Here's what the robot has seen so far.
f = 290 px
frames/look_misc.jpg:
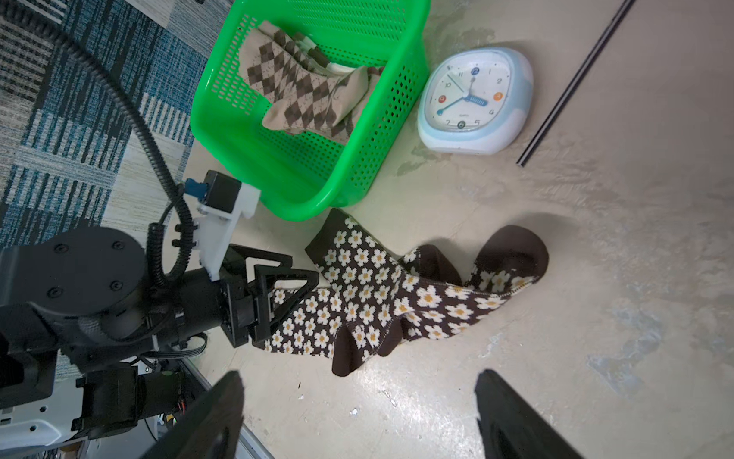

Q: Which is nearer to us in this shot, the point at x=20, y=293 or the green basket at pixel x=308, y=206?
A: the point at x=20, y=293
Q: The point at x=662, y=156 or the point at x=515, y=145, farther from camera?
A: the point at x=515, y=145
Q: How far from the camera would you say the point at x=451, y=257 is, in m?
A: about 0.296 meters
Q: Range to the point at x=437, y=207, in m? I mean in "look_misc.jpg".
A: about 0.314 meters
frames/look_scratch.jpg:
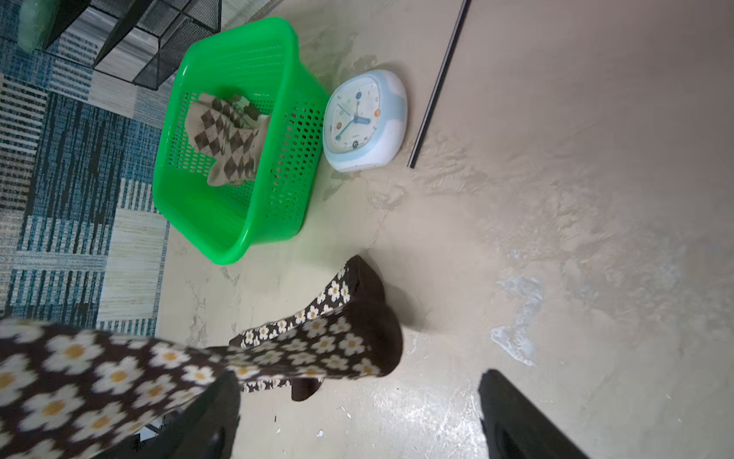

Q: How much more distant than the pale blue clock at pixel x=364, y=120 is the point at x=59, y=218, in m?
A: about 0.312 meters
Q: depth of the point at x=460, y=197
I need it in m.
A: about 0.262 meters
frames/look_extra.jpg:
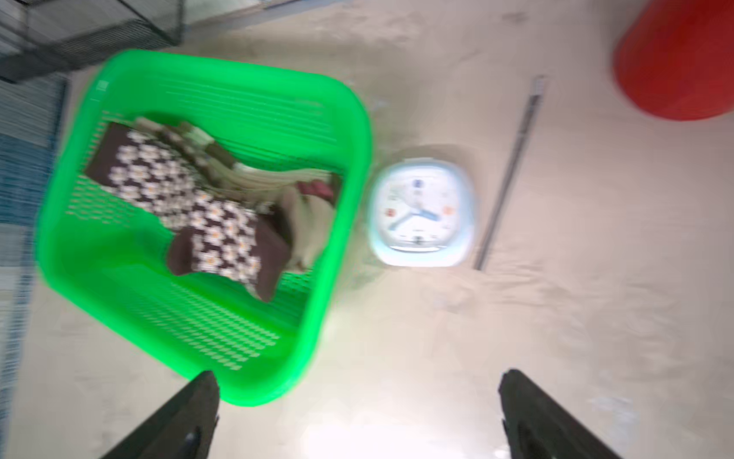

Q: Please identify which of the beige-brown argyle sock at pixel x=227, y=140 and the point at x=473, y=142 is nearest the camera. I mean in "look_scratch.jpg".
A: the point at x=473, y=142
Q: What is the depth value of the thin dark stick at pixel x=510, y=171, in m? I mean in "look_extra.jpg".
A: about 0.290 meters
